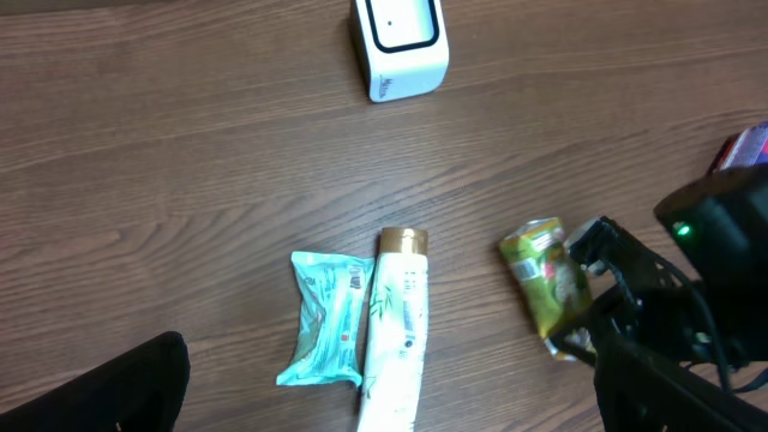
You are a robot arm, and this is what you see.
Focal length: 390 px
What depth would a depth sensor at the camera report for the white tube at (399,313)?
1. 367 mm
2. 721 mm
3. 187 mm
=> 1. 367 mm
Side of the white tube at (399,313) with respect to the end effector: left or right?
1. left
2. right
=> 2. right
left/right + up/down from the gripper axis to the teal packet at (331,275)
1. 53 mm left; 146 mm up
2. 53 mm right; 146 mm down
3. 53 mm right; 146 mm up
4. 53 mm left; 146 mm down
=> 4. 53 mm left; 146 mm down
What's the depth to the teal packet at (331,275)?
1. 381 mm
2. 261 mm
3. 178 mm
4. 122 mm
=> 1. 381 mm
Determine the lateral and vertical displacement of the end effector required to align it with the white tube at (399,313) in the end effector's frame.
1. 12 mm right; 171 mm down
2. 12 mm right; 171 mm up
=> 1. 12 mm right; 171 mm down
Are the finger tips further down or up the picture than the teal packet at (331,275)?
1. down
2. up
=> 1. down
